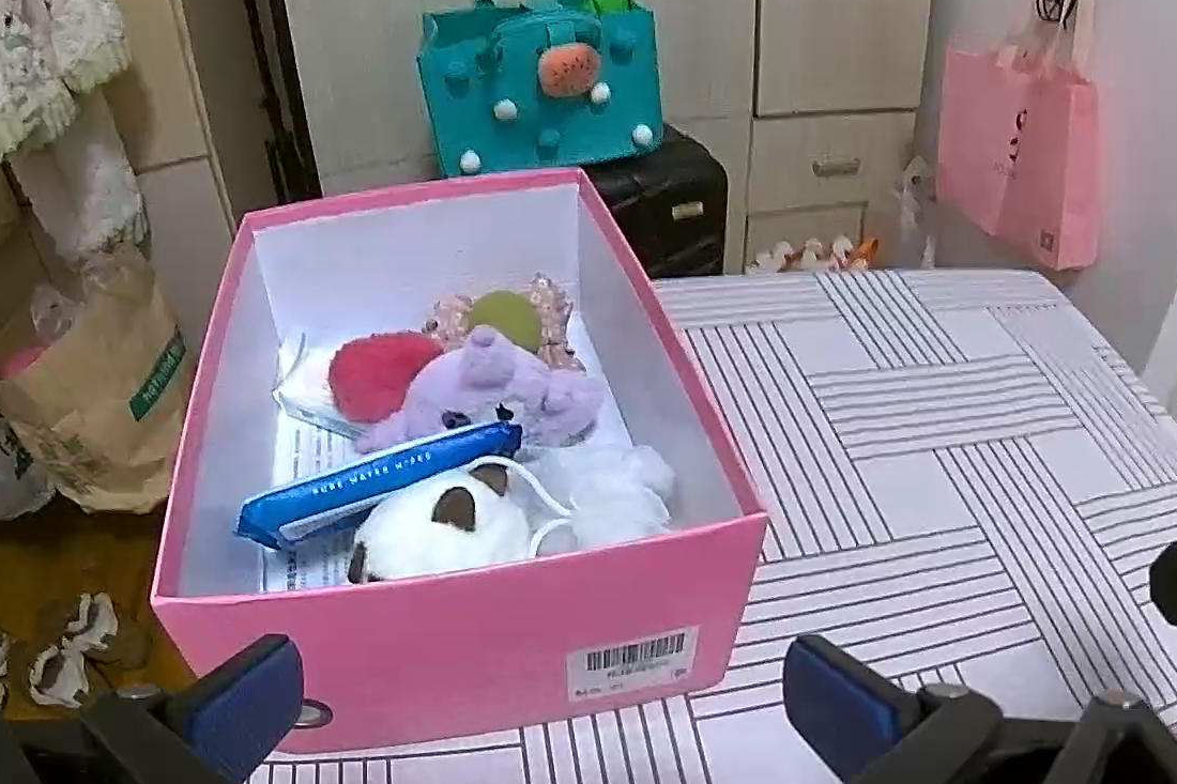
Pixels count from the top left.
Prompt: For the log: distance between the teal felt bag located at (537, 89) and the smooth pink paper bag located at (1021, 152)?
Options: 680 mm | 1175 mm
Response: 680 mm

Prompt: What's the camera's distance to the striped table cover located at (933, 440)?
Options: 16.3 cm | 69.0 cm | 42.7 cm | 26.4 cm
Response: 42.7 cm

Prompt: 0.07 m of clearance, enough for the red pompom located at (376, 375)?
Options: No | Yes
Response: Yes

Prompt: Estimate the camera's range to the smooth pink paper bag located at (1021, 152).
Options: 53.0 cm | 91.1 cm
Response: 91.1 cm

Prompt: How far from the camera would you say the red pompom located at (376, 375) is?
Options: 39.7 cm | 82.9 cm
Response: 39.7 cm

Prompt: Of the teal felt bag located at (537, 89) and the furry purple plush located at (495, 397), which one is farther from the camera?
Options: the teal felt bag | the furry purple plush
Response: the teal felt bag

